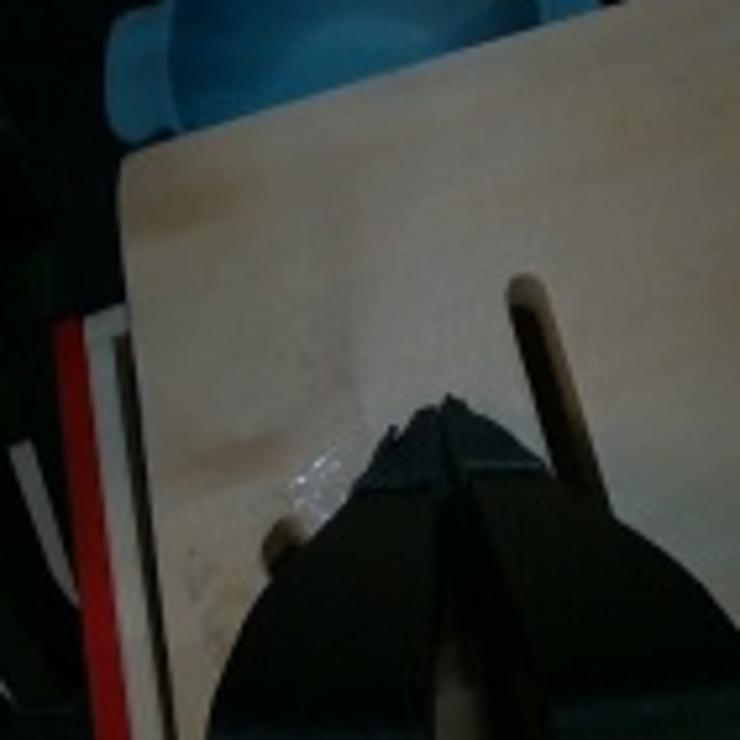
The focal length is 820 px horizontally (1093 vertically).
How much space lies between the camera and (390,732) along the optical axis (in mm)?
72

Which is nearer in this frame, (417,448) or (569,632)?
(569,632)

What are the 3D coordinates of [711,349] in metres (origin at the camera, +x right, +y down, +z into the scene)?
(0.057, -0.003, 0.135)

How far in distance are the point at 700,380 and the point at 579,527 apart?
48 millimetres

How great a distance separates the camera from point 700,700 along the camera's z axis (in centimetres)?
7.2

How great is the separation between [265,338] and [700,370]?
0.073 meters

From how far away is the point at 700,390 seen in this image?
0.133 m

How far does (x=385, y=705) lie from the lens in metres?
0.074

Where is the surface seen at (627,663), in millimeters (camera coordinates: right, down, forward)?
(24, 21, 76)

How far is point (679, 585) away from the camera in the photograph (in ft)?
0.279

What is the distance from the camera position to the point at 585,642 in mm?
79

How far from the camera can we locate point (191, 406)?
13.7 centimetres

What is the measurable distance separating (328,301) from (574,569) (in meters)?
0.065

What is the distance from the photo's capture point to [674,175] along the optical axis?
0.146 meters

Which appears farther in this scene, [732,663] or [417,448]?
[417,448]

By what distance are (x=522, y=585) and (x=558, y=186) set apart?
74mm
